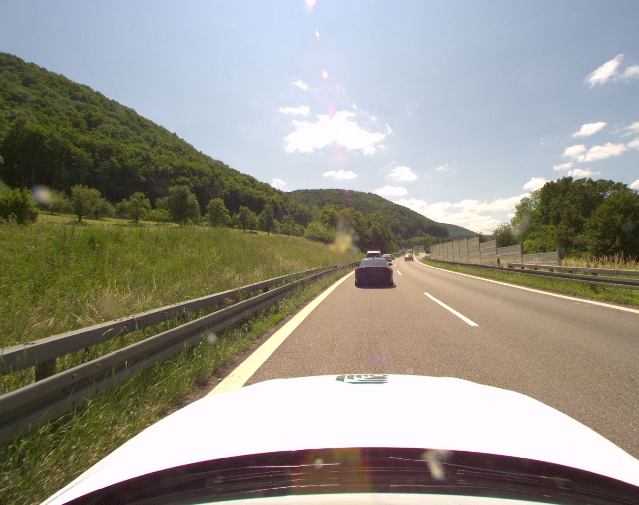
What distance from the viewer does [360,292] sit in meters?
13.0

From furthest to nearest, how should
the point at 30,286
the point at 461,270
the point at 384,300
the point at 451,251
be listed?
the point at 451,251
the point at 461,270
the point at 384,300
the point at 30,286

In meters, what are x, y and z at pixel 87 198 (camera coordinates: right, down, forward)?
(-51.58, -12.02, 79.50)

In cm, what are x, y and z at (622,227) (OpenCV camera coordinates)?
(3992, -327, 3754)

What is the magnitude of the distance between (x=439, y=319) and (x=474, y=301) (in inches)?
130

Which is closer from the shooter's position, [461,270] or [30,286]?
[30,286]

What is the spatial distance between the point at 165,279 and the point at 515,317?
9154mm

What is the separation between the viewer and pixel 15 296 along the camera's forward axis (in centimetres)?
729

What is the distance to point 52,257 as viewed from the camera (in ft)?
29.1

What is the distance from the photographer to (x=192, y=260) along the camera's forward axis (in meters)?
13.5

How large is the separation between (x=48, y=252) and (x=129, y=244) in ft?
10.8

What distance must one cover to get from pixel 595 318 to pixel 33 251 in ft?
44.5

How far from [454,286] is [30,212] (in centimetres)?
6650

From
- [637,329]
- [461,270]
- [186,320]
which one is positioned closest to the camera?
[186,320]

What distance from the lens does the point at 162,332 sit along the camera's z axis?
4573 millimetres

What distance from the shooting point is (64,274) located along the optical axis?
897cm

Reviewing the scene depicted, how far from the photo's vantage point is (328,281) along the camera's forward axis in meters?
16.8

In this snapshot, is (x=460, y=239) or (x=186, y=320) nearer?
(x=186, y=320)

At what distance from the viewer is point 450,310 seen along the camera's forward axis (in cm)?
830

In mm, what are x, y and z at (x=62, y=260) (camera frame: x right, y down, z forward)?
(-6692, 214, 9376)

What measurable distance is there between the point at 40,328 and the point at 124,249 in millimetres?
8549

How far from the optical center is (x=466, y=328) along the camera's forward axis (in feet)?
20.4

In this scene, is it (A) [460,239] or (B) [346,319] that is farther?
(A) [460,239]
